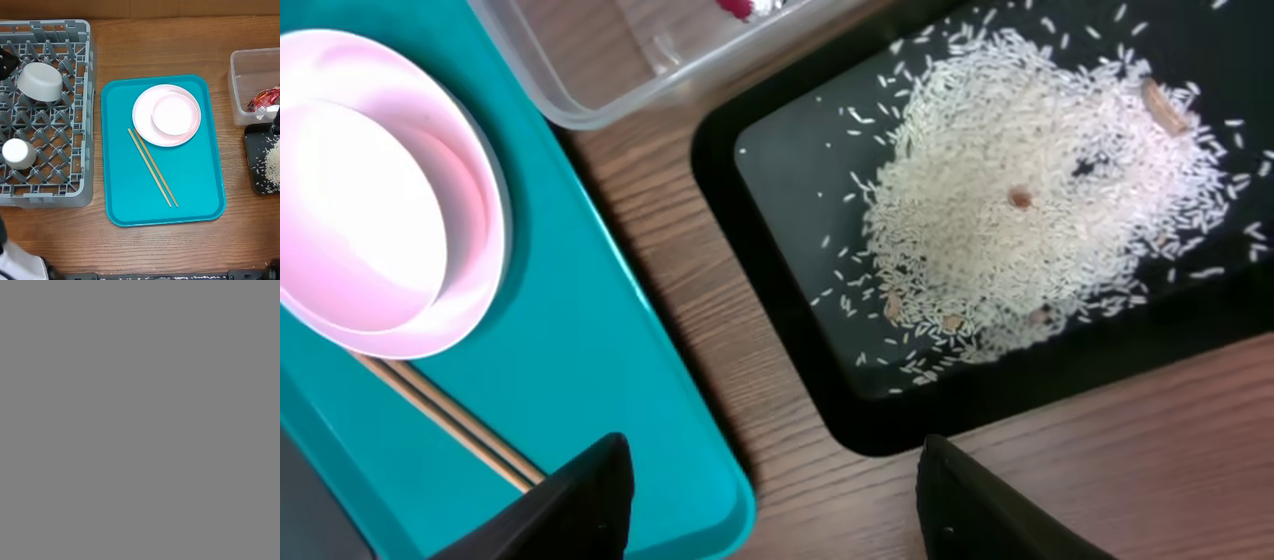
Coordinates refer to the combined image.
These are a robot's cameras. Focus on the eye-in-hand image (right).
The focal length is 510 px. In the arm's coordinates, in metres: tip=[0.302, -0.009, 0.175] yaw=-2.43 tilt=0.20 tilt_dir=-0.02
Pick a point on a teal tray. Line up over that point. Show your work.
Teal tray: at (592, 358)
Where the gripper would land: (826, 245)
Gap right in the image ≈ -0.143 m
Gap up in the image ≈ -0.079 m
Image right, in the arm's axes = (cos(yaw), sin(yaw)) = (cos(-2.43), sin(-2.43)) = (-0.757, -0.653)
Image up, in the arm's axes = (-sin(yaw), cos(yaw)) = (0.653, -0.757)
Move = gap right * image right + gap up * image up = -0.143 * (-0.757, -0.653) + (-0.079) * (0.653, -0.757) = (0.057, 0.153) m
New position = tip + move = (0.302, -0.009) + (0.057, 0.153) = (0.359, 0.144) m
Length of the move = sqrt(0.057^2 + 0.153^2) = 0.163 m
Lined up before the move (within 0.02 m)? 0.163 >= 0.02, so no
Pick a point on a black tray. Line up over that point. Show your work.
Black tray: at (794, 187)
Where the gripper would land: (826, 245)
Gap right in the image ≈ -0.019 m
Gap up in the image ≈ 0.030 m
Image right, in the arm's axes = (cos(yaw), sin(yaw)) = (cos(-2.43), sin(-2.43)) = (-0.757, -0.653)
Image up, in the arm's axes = (-sin(yaw), cos(yaw)) = (0.653, -0.757)
Move = gap right * image right + gap up * image up = -0.019 * (-0.757, -0.653) + 0.030 * (0.653, -0.757) = (0.034, -0.010) m
New position = tip + move = (0.302, -0.009) + (0.034, -0.010) = (0.336, -0.019) m
Length of the move = sqrt(0.034^2 + (-0.010)^2) = 0.035 m
Lined up before the move (within 0.02 m)? 0.035 >= 0.02, so no
